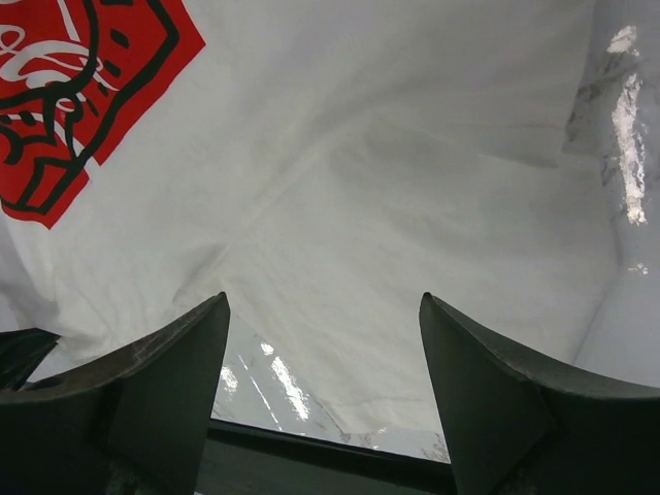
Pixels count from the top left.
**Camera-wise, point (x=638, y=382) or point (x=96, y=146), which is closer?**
point (x=638, y=382)

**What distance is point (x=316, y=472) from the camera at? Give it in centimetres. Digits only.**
34.9

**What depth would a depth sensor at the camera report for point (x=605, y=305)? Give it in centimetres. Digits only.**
16.8

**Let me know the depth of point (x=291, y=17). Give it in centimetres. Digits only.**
16.7

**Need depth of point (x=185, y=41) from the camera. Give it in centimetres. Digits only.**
19.4

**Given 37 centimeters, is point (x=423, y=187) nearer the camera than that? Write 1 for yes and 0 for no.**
1

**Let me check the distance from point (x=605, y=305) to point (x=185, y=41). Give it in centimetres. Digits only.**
22.6

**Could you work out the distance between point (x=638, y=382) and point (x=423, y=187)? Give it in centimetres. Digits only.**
12.9

